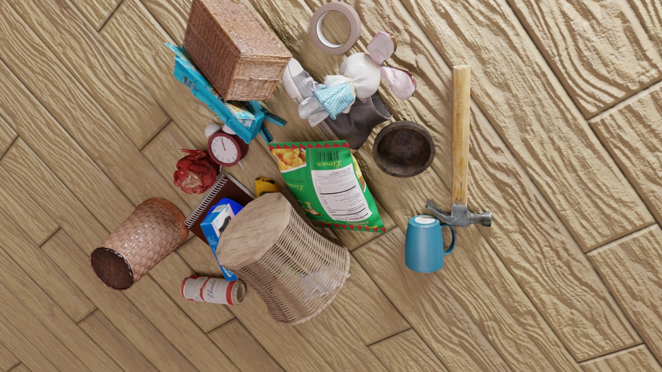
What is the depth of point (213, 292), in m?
1.235
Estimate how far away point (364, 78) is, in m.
0.789
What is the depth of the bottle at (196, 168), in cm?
108.6
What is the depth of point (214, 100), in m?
0.921
